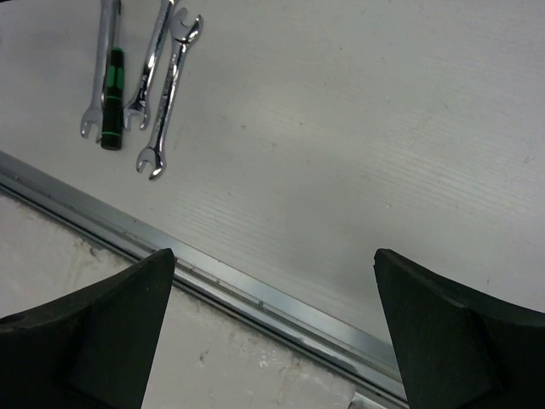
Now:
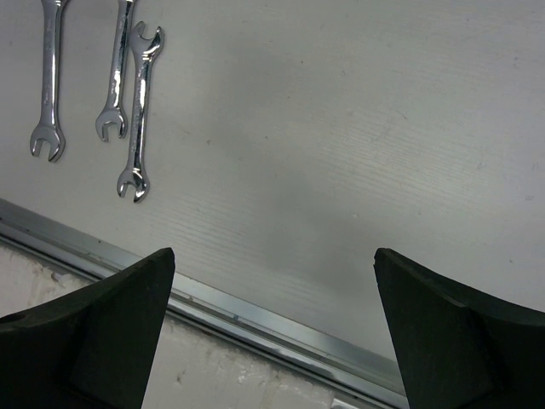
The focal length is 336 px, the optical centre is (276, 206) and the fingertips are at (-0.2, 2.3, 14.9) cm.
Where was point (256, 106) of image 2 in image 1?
[290, 93]
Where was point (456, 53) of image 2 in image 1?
[506, 38]
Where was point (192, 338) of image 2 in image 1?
[216, 320]
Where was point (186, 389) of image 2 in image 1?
[208, 369]
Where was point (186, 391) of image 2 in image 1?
[208, 371]
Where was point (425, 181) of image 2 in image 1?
[464, 173]
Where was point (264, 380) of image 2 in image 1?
[285, 367]
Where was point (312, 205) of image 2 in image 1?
[343, 193]
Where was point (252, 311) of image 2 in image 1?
[277, 298]
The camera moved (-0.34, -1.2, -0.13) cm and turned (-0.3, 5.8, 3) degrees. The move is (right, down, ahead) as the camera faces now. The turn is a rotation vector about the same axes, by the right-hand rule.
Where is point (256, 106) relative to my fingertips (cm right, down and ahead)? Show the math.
Same point in image 1: (290, 93)
Lens distortion: small
Without the rotation = (290, 93) rotated by (0.3, -5.8, -3) degrees = (250, 91)
Shift in y = 91 − 106 = -15 px
Pixels from centre = 91 − 206 = -115 px
Depth = (focal length × move down − pixels from centre × move ahead) / shift = (336 × (-1.2) − (-115) × (-0.13)) / (-15) = (-403.2 − 14.95) / (-15) = -418.15 / (-15) = 27.9 cm
Right of the camera = (x − centre x) × depth / focal length = (256 − 276) × 27.9 / 336 = -1.7 cm
Down from the camera = (y − centre y) × depth / focal length = (106 − 206) × 27.9 / 336 = -8.3 cm
Offset = (right, down, depth) − fingertips = (-1.7, -8.3, 27.9) − (-0.2, 2.3, 14.9) = (-1.5, -10.6, 13.0) cm
Between the fingers? no
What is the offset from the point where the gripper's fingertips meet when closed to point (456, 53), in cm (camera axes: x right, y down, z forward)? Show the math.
Same point in image 1: (506, 38)
Lens distortion: small
Without the rotation = (506, 38) rotated by (0.3, -5.8, -3) degrees = (451, 36)
Shift in y = 36 − 53 = -17 px
Pixels from centre = 36 − 206 = -170 px
Depth = (focal length × move down − pixels from centre × move ahead) / shift = (336 × (-1.2) − (-170) × (-0.13)) / (-17) = (-403.2 − 22.1) / (-17) = -425.3 / (-17) = 25.0 cm
Right of the camera ≈ 13.5 cm
Down from the camera ≈ -11.6 cm
Offset = (right, down, depth) − fingertips = (13.5, -11.6, 25.0) − (-0.2, 2.3, 14.9) = (13.7, -13.9, 10.1) cm
Between the fingers? no
